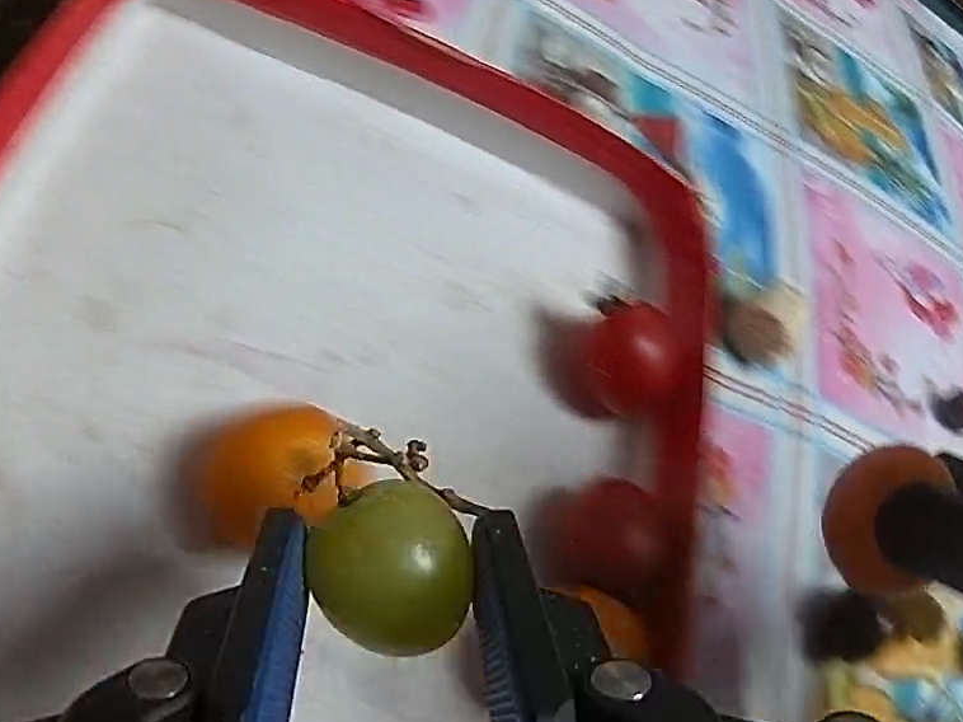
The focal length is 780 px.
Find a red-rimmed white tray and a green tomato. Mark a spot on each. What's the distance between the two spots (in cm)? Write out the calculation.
Red-rimmed white tray: at (224, 195), depth ≈ 20.9 cm
Green tomato: at (386, 567), depth ≈ 10.9 cm
Offset in the image plane ≈ 8.4 cm
Depth offset = 20.9 - 10.9 = 10.0 cm
Total distance = sqrt(offset in the image plane^2 + depth offset^2) = sqrt(8.4^2 + 10.0^2) = 13.1 cm
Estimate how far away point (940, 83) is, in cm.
44.2
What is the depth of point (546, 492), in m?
0.204
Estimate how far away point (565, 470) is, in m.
0.209
